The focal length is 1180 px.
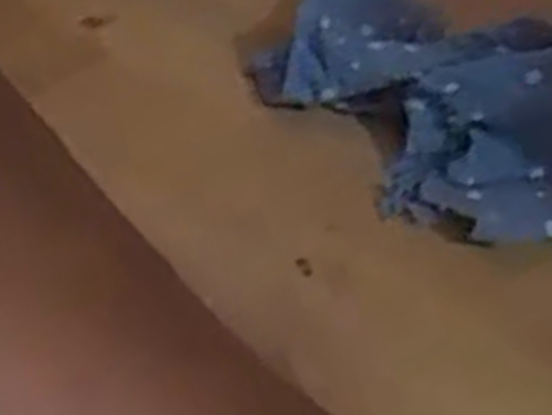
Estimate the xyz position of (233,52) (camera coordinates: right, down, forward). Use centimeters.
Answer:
(-2.0, -7.4, 56.7)

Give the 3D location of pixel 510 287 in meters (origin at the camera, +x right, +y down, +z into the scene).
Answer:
(0.087, 0.030, 0.441)

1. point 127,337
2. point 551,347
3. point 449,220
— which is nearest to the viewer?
point 127,337

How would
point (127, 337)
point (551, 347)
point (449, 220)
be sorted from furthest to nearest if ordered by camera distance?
point (449, 220) → point (551, 347) → point (127, 337)

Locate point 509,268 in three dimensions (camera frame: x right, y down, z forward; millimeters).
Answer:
(88, 23, 448)

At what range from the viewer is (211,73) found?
563 mm

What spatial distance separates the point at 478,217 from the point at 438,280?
0.03 meters

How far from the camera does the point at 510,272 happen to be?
1.462ft

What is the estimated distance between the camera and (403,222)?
0.48 metres

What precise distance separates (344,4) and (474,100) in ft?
0.34

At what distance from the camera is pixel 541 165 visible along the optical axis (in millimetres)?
484

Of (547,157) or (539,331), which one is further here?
(547,157)

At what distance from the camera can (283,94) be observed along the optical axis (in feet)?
1.70

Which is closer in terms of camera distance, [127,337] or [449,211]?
[127,337]

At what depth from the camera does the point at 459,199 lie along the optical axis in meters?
0.47

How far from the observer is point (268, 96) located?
1.715ft

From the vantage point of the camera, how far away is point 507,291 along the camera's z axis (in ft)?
1.45

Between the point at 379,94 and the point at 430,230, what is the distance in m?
0.07

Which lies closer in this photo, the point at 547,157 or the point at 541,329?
the point at 541,329

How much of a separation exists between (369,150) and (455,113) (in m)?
0.04

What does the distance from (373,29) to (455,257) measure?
0.468ft

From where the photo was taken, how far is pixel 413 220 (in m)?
0.48

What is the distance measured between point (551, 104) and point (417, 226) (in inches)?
2.93
